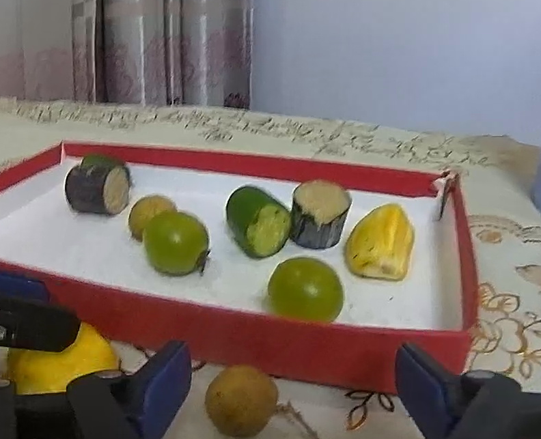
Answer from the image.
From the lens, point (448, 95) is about 1043 mm away.
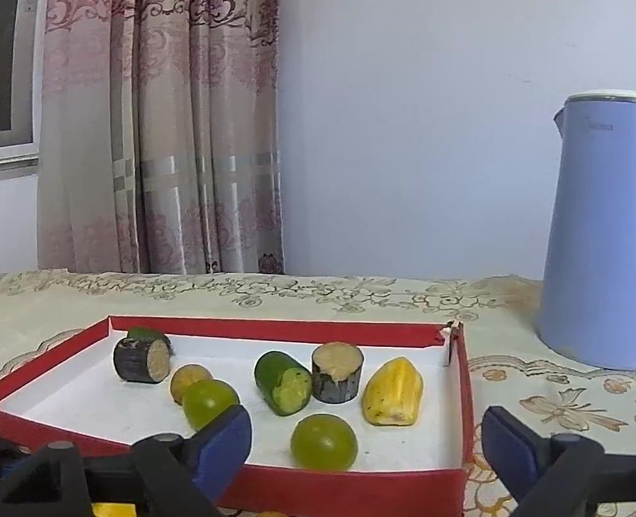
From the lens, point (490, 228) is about 1053 mm away.
